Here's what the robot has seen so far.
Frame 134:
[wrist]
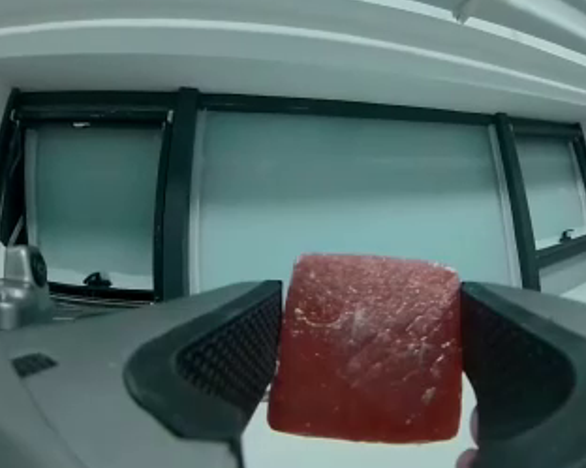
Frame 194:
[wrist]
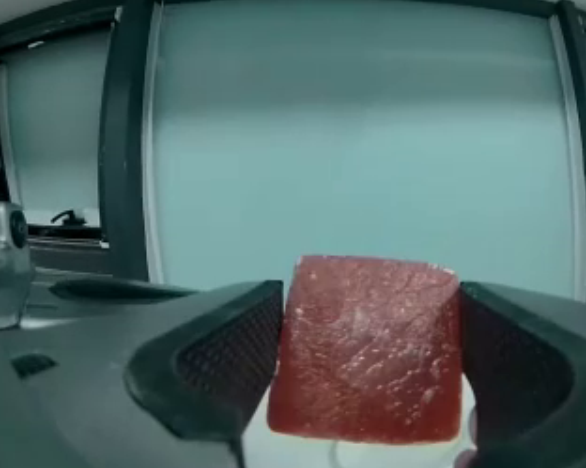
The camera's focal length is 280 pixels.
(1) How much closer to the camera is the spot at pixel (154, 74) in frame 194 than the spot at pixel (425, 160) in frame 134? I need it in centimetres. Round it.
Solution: 47cm
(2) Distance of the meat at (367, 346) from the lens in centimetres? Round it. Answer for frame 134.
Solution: 9cm
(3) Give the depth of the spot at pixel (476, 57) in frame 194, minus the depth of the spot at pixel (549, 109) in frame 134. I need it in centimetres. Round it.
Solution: -43cm
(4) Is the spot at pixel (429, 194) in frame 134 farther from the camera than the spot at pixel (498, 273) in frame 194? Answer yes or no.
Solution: yes
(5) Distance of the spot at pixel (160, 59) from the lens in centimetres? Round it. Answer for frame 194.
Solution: 81cm
